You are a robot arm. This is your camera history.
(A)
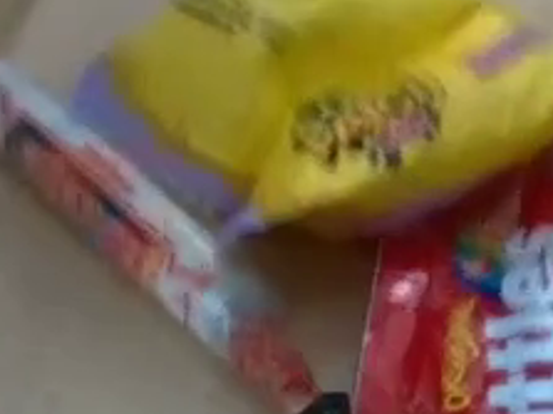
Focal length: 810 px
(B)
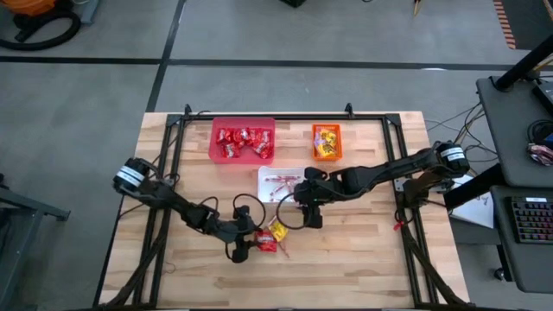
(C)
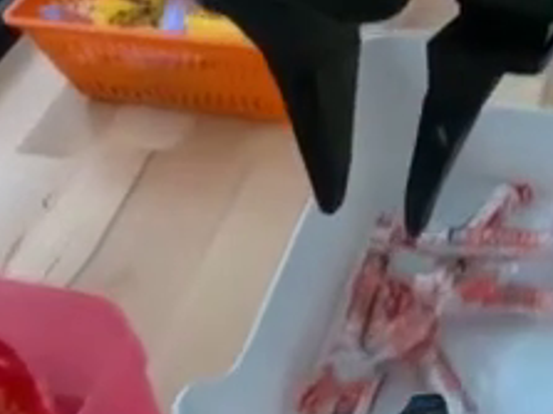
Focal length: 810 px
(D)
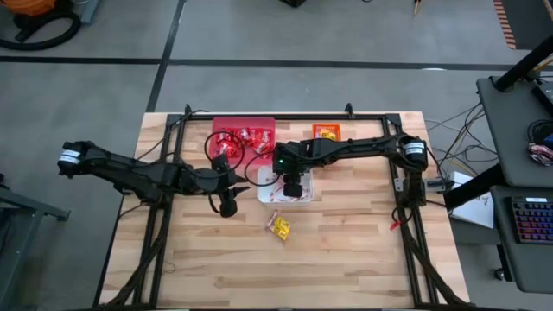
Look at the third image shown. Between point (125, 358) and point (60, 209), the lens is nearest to point (125, 358).
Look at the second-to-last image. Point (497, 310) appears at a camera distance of 31.0 cm.
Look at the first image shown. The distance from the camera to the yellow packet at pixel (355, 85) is 12.4 cm.
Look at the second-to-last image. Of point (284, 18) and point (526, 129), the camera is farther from point (526, 129).
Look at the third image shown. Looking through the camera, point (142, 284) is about 37.8 cm away.
